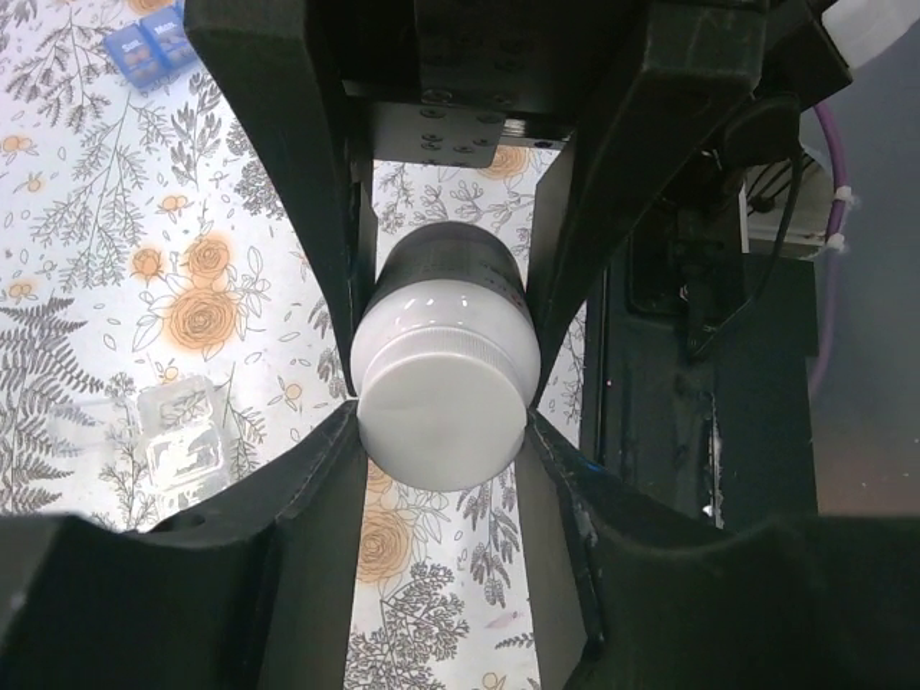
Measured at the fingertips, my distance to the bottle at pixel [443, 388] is 3 cm.
